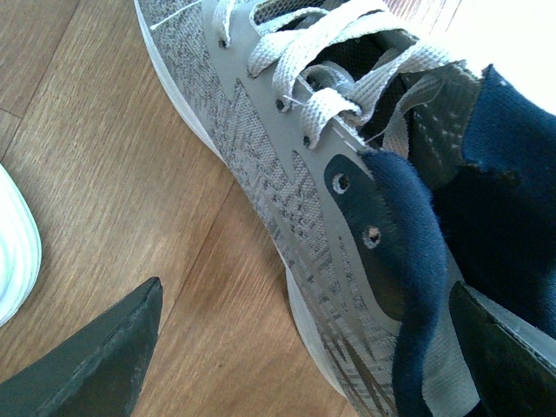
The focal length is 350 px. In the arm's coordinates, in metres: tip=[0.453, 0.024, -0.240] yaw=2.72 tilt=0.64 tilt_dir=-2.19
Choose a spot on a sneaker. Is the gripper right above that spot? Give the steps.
Sneaker: at (344, 121)
Where the gripper would land: (300, 287)
Gap right in the picture ~ 0.004 m
Gap up in the picture ~ 0.042 m
Picture right, in the arm's axes = (cos(yaw), sin(yaw)) = (cos(2.72), sin(2.72)) = (-0.912, 0.409)
Picture up, in the arm's axes = (-sin(yaw), cos(yaw)) = (-0.409, -0.912)
Move = gap right * picture right + gap up * picture up = 0.004 * (-0.912, 0.409) + 0.042 * (-0.409, -0.912) = (-0.021, -0.037) m
Target = tip + move = (0.453, 0.024) + (-0.021, -0.037) = (0.432, -0.013) m
Distance to move = sqrt((-0.021)**2 + (-0.037)**2) = 0.043 m
Lined up (within 0.02 m)? 0.043 >= 0.02, so no
